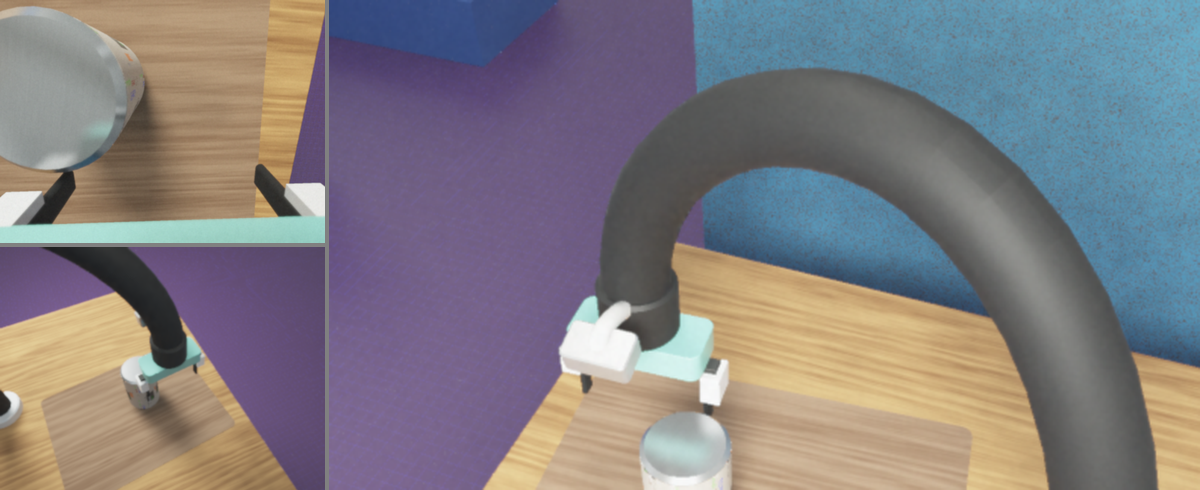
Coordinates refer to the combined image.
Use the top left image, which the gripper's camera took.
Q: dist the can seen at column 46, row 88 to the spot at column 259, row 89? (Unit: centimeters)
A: 17.7cm
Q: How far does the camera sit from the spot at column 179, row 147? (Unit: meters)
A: 0.220m
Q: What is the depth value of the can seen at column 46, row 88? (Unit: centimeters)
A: 9.6cm
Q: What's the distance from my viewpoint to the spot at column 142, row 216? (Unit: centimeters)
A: 23.9cm
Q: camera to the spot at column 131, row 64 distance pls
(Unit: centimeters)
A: 13.6cm
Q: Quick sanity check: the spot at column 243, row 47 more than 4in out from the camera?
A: Yes
